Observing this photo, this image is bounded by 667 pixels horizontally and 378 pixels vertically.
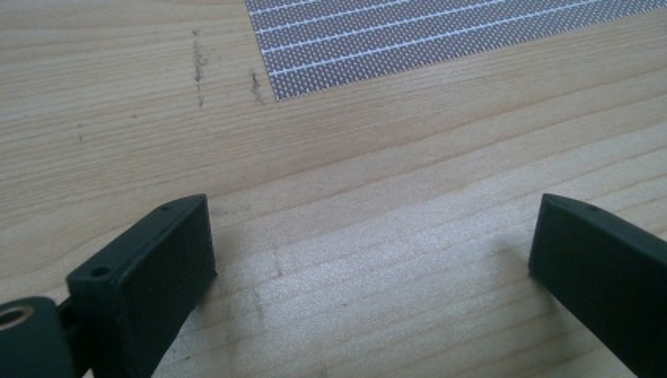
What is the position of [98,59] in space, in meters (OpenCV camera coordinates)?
(-0.098, -0.054, 0.141)

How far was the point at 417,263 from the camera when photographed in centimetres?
10.2

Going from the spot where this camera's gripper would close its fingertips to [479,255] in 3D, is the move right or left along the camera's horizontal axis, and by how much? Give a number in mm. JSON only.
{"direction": "right", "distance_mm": 34}

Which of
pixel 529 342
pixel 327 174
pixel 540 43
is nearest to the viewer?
pixel 529 342

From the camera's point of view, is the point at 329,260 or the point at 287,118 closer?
the point at 329,260

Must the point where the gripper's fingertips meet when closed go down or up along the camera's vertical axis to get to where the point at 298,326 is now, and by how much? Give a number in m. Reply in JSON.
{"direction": "down", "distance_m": 0.031}

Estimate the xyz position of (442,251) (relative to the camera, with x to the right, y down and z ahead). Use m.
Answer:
(0.033, 0.019, 0.104)

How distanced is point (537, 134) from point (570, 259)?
0.060m

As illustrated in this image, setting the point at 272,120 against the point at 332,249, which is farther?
the point at 272,120

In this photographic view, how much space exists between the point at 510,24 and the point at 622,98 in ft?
0.171

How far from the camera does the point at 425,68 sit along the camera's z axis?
0.443ft

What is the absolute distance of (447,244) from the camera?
0.104 m

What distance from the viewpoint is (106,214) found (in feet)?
0.364

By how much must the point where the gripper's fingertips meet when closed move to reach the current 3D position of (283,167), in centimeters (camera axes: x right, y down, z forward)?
(-2.7, -1.5, 0.4)

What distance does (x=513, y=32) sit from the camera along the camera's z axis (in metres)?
0.143

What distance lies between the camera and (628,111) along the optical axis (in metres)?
0.124

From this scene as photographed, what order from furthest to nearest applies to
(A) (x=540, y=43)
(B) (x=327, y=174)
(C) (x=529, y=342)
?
(A) (x=540, y=43) → (B) (x=327, y=174) → (C) (x=529, y=342)

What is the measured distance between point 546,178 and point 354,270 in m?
0.071

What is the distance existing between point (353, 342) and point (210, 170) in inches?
2.84

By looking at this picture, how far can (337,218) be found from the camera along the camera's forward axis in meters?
0.109

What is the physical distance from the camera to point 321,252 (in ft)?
0.342

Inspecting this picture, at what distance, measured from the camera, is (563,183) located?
11.2 centimetres

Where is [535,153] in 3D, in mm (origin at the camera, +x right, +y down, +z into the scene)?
(70, -12, 118)

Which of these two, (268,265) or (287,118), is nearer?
(268,265)

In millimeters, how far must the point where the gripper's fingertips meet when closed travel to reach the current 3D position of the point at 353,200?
5

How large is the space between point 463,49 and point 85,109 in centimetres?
15.1

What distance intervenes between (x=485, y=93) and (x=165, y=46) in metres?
0.131
